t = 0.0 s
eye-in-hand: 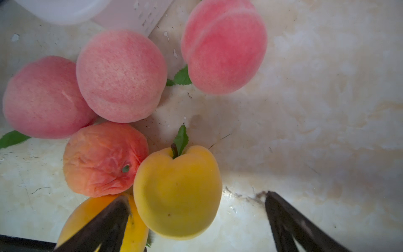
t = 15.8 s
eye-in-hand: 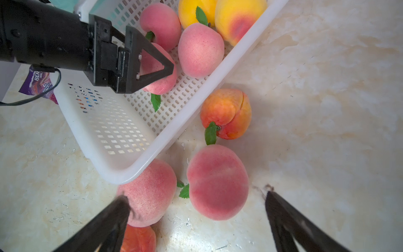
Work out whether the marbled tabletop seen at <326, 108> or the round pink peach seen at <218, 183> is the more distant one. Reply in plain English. The marbled tabletop is deeper.
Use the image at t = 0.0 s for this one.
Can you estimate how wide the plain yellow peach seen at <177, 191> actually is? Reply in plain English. Around 77 millimetres across.
